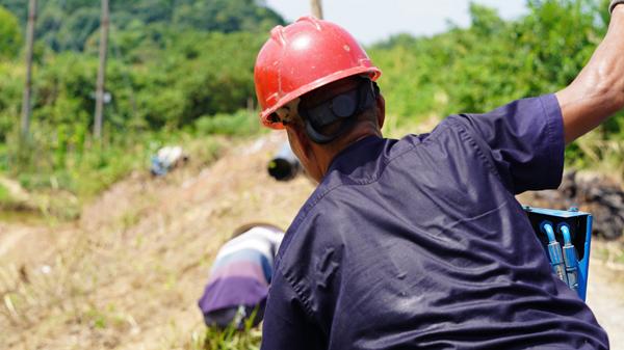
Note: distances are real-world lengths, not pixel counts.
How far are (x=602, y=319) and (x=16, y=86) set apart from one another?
1410 inches

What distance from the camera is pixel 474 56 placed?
9.45 m

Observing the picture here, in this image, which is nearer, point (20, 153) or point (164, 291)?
point (164, 291)

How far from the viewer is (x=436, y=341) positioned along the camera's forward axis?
5.01ft

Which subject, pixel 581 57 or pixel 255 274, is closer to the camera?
pixel 255 274

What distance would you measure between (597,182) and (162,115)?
31.5 meters

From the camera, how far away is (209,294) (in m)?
4.41

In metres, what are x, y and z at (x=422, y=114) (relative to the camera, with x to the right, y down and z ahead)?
(1.67, -0.91, 10.63)

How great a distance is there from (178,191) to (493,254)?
10789mm

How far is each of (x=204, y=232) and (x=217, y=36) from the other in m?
39.5

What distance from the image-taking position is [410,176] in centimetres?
167

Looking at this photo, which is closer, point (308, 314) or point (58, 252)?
point (308, 314)

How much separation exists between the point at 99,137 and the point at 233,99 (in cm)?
1290

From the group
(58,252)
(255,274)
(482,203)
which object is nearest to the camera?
(482,203)

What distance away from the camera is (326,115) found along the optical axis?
184 centimetres

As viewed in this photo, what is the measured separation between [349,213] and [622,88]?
0.81 m

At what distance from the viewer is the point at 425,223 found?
163 centimetres

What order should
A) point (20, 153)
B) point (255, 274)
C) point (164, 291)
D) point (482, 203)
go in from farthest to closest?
point (20, 153) → point (164, 291) → point (255, 274) → point (482, 203)

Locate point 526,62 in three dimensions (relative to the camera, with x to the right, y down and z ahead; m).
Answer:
(2.41, -1.26, 7.93)

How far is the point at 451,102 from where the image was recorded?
9.18m

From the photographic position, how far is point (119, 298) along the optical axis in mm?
6676

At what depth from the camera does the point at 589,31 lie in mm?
7629

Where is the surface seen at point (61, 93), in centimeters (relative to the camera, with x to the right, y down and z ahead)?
(-1283, -416, 3625)
